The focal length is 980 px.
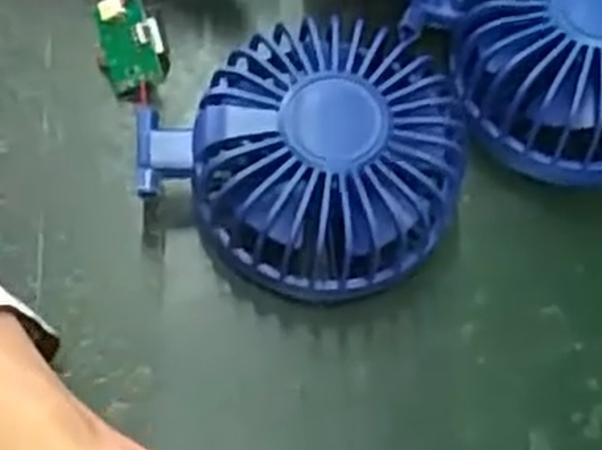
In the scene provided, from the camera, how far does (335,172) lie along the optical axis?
0.298 m

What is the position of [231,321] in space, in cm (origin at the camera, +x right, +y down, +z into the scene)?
(-2.3, 3.2, 32.8)

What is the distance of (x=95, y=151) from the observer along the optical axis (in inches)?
13.49

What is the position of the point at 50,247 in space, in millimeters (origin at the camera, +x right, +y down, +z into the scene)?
(-85, 8, 330)

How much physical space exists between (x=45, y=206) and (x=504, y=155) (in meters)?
0.158

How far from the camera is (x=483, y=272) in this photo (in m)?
0.337

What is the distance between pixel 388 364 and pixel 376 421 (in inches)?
0.76

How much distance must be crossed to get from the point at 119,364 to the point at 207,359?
0.095 feet

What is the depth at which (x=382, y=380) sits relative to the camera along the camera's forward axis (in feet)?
1.060

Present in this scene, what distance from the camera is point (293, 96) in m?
0.306

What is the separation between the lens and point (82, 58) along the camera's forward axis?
1.168 ft

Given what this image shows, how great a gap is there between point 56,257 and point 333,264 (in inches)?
3.74

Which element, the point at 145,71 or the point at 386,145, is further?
the point at 145,71

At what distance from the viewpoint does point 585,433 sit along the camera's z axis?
318 mm

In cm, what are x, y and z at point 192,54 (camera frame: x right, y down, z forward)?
(-4.1, -6.3, 36.7)

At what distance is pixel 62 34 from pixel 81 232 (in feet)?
0.257

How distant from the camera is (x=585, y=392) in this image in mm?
324

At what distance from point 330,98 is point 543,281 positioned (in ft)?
0.323

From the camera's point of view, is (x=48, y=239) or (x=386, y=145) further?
(x=48, y=239)

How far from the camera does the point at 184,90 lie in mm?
360

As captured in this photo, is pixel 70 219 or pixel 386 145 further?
pixel 70 219
